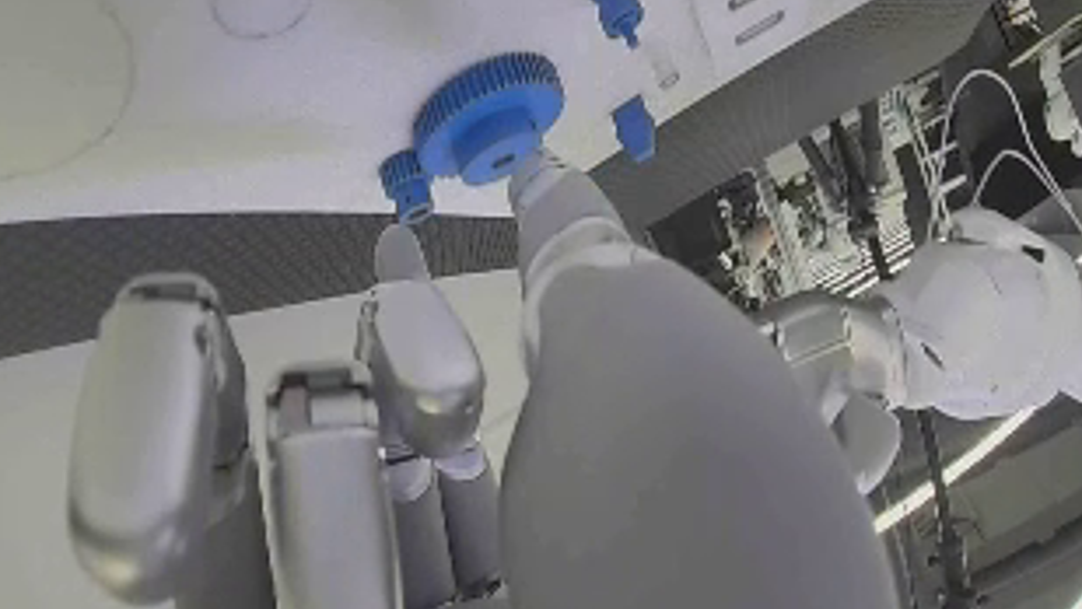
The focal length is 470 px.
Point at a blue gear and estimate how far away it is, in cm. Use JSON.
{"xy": [481, 124], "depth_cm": 16.7}
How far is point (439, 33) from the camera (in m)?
0.13
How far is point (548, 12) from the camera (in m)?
0.14
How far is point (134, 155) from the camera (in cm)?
10.4
